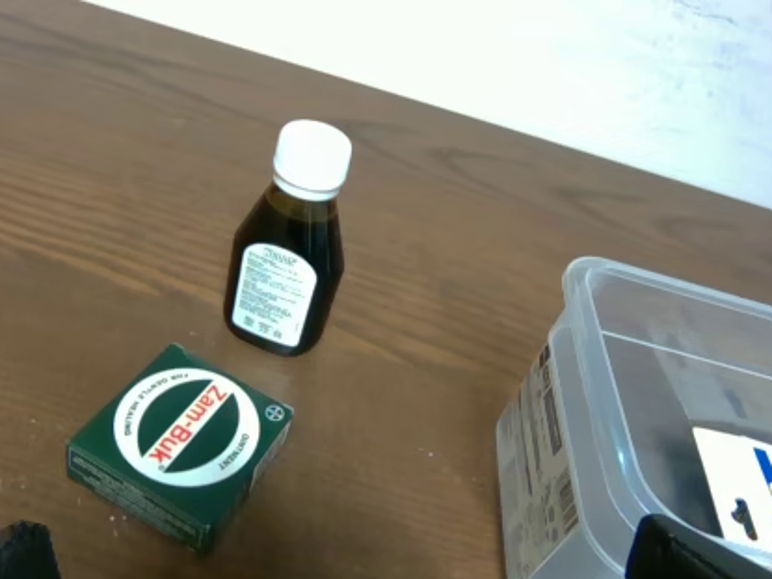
Operator: Which side should I shove the dark green Bayer box located at (172, 453) from, right or left, so it slides out of the frame across the more distant side edge?
A) right B) left
Robot: B
Operator: Could the robot's hand less easily wrap fully around the dark green Bayer box located at (172, 453) than around the white cap located at (313, 155)?
A) no B) yes
Robot: B
